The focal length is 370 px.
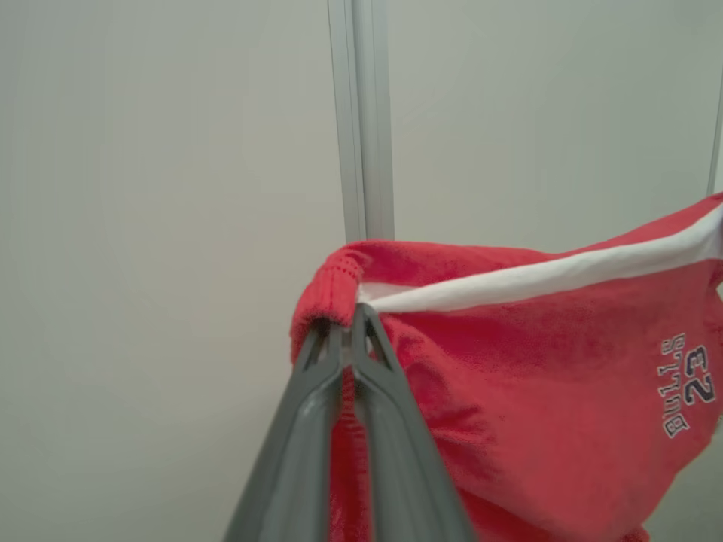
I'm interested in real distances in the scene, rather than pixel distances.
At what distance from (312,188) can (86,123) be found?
0.519 ft

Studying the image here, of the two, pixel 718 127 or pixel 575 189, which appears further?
pixel 718 127

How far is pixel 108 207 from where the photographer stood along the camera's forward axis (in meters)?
0.222

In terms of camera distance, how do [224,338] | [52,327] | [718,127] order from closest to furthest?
[52,327]
[224,338]
[718,127]

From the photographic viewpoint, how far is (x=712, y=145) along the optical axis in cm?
79.0

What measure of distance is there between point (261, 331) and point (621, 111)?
63.2 cm

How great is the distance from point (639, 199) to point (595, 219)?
15.3cm

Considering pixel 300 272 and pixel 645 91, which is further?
pixel 645 91

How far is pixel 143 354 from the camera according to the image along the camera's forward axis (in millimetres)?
250

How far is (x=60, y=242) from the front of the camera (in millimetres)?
211

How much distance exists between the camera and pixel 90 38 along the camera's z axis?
0.201 metres

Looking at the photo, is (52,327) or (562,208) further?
(562,208)

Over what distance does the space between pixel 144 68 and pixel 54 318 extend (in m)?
0.165

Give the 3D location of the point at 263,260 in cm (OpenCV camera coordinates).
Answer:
(-7.8, -0.8, 29.1)

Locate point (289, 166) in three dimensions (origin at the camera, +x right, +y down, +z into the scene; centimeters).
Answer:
(-5.8, -8.3, 29.0)

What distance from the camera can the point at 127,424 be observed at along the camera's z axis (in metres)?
0.252

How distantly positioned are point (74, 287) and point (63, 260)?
0.018 m

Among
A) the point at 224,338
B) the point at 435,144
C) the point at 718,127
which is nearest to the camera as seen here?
the point at 224,338

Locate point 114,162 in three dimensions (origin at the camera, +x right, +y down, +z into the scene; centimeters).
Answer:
(-15.3, -6.7, 22.0)

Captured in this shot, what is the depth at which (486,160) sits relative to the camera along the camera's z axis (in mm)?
426

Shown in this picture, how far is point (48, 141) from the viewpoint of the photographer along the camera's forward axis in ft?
0.652

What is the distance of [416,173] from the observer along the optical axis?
0.376m

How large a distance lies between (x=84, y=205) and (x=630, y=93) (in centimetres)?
73.6
